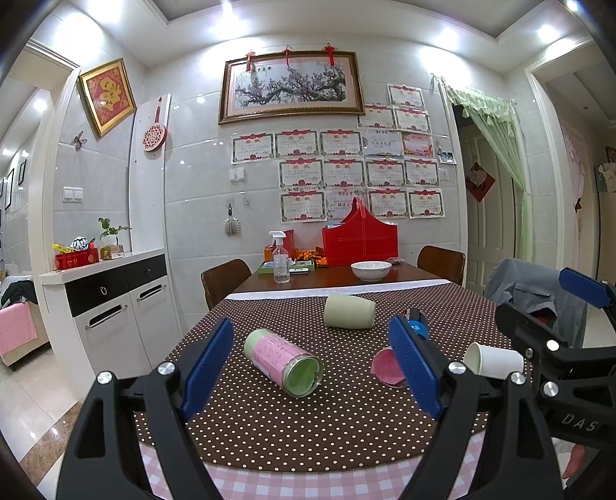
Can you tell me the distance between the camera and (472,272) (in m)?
2.24

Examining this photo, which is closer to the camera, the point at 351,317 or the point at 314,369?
the point at 314,369

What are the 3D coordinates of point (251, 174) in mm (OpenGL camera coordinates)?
(-368, 523, -1410)

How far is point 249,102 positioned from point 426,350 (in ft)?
5.62

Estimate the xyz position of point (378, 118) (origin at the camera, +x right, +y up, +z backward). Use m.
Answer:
(0.465, 0.941, -1.363)

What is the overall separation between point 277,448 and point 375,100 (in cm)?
180.2

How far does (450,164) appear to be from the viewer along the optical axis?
4.626 feet

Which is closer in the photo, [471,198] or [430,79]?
[430,79]

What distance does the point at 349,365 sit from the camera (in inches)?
14.82

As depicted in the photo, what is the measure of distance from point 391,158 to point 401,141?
158 millimetres

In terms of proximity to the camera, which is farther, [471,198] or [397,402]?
[471,198]

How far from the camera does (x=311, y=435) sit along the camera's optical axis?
0.23m

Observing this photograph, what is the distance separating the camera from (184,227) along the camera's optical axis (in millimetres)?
1447

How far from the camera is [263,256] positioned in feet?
4.84

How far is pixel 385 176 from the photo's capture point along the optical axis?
1.42 meters

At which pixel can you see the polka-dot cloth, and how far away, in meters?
(270, 431), 0.233 meters

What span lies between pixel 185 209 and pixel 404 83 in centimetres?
183.9

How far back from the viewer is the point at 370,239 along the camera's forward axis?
4.163ft
